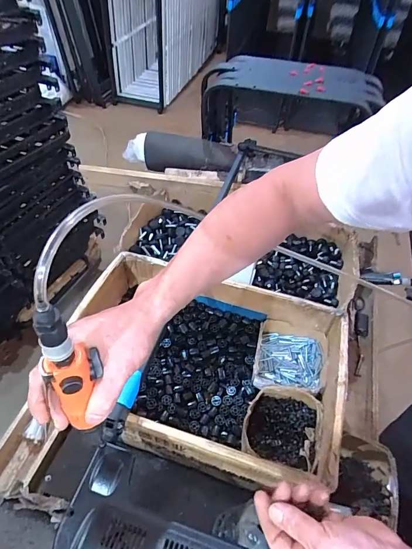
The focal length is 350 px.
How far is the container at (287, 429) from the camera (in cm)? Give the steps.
Endpoints: (291, 387), (291, 467)
True size ~ 15.8 cm
Size in the image = 467 - 387 = 80 px
Depth = focal length * true size / size in the image = 350 * 15.8 / 80 = 69.1 cm
